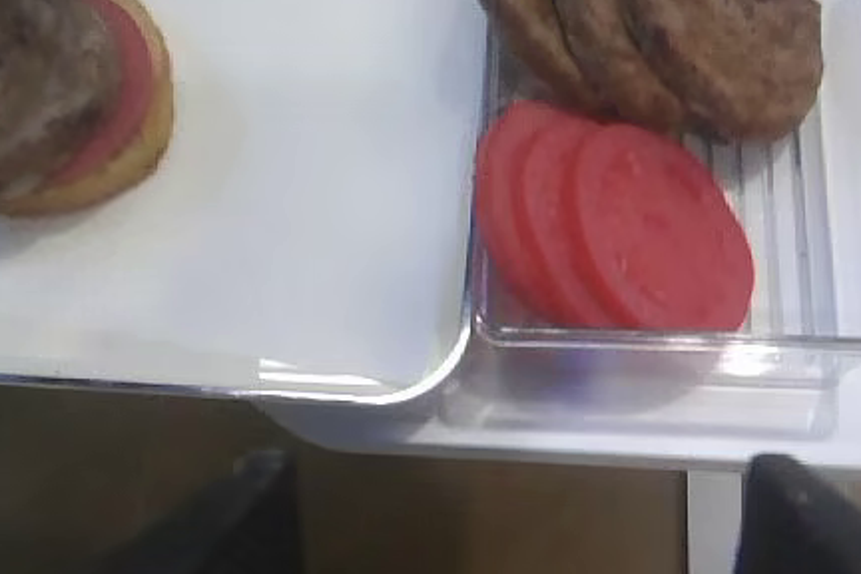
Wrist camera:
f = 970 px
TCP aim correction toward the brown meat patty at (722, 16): 7 centimetres right / 4 centimetres up
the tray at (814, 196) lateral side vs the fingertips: right
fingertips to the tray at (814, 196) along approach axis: 25 centimetres
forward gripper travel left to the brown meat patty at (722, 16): 25 centimetres
